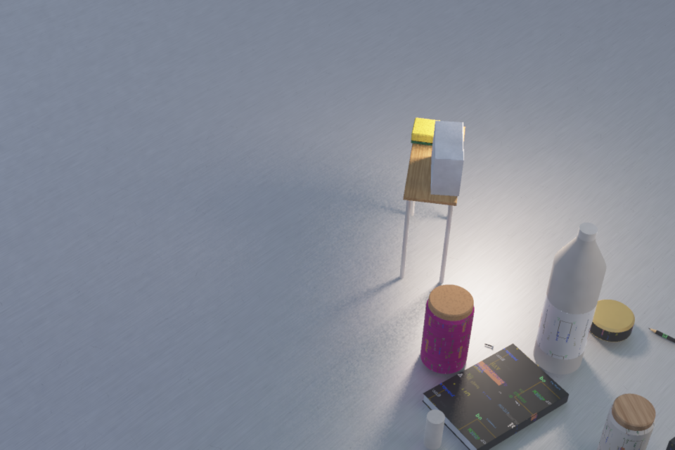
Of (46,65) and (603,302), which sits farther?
(46,65)

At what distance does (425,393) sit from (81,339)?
2.079 ft

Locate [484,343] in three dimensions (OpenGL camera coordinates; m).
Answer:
(0.272, -0.219, -1.919)

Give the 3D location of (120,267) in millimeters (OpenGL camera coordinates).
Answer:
(-428, -84, -2053)

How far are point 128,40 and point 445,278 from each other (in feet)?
3.78

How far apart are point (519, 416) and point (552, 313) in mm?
185

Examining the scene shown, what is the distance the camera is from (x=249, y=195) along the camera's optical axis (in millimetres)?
2232

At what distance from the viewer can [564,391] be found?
1815 millimetres

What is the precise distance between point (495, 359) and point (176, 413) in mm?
571

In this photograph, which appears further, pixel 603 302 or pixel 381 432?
pixel 603 302

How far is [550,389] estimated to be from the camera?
5.962ft

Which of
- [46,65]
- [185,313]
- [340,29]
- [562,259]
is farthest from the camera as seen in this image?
[340,29]

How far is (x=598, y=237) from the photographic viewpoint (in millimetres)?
2159

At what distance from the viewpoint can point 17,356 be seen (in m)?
1.87

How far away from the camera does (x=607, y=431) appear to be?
1.66m

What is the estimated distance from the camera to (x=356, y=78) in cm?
258.9

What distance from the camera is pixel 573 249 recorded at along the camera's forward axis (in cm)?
171.9
